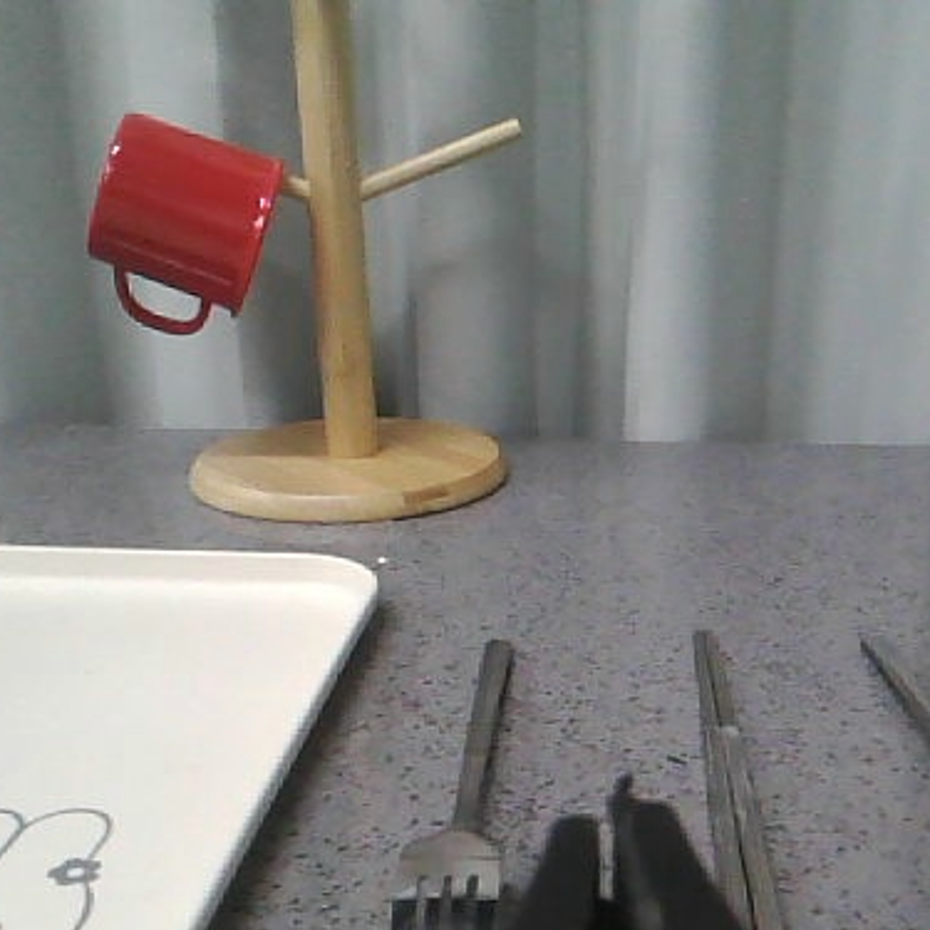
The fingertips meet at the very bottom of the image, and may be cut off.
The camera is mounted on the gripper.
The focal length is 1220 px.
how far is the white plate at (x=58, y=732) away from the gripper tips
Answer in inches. Something like 11.3 in.
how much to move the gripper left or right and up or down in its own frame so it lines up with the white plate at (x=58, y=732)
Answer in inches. The in-plane displacement from the gripper axis to the white plate at (x=58, y=732) amounts to 6.3 in to the left and 3.9 in down.
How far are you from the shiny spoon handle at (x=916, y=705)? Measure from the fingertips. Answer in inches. Looks like 10.9 in.
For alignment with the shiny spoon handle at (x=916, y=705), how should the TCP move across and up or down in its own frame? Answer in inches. It's 3.7 in to the right and 4.0 in down in the gripper's frame.
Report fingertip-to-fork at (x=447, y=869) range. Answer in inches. 6.7 in from the fingertips.
